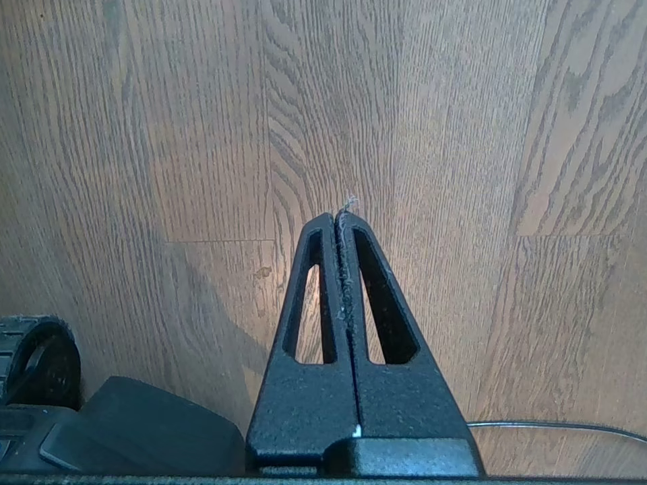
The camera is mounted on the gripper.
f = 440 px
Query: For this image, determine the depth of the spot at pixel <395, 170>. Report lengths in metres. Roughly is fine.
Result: around 0.44 m
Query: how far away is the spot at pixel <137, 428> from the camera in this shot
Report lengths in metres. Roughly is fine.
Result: around 0.43 m
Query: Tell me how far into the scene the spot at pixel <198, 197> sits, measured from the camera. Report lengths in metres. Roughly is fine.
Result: around 0.45 m
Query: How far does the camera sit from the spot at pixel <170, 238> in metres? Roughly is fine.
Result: around 0.47 m
